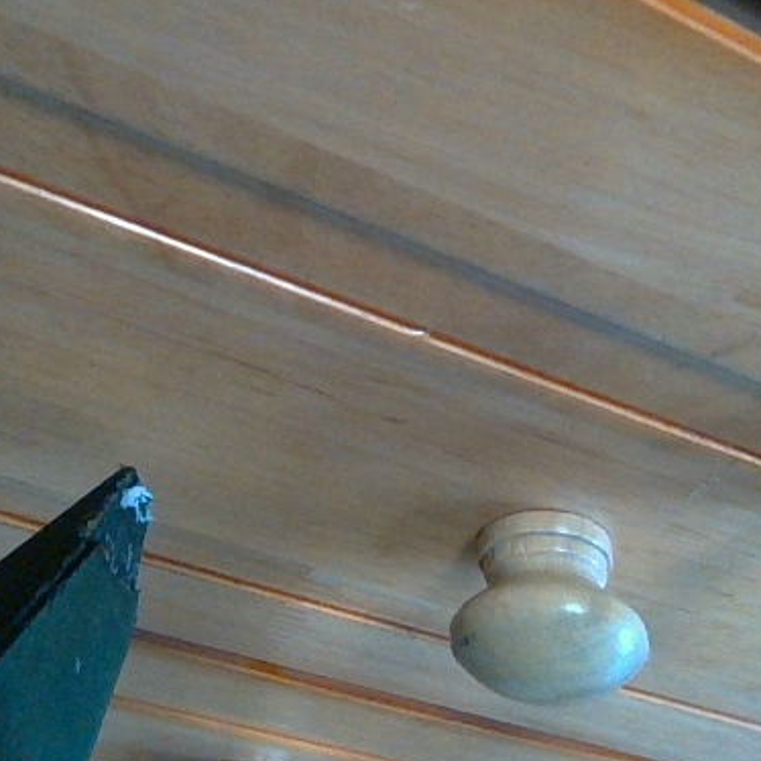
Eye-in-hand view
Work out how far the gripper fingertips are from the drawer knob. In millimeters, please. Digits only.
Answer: 20
